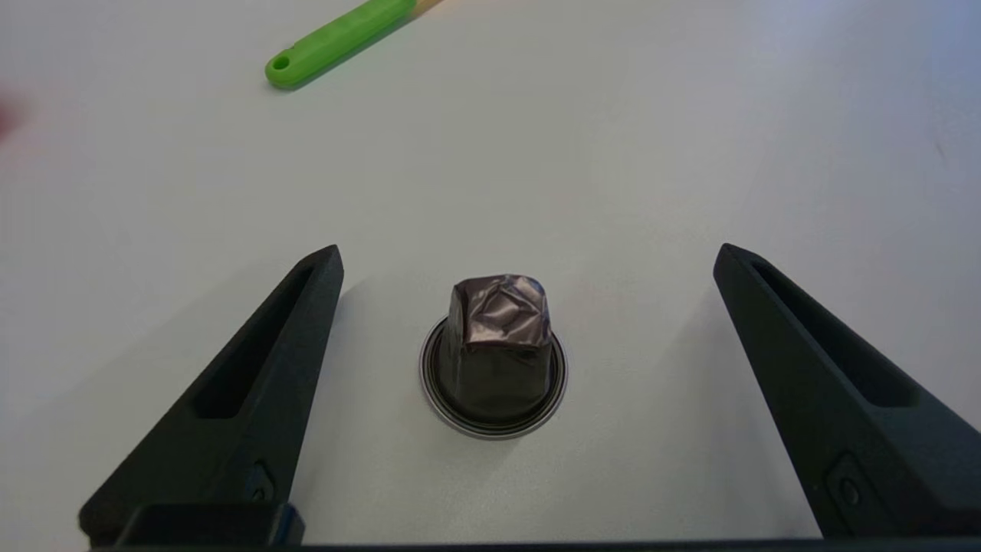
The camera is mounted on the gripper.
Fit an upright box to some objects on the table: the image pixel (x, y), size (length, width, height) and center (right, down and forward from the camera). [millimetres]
dark metallic coffee capsule: [494, 367], [36, 25, 27], [2, 19, 111] mm

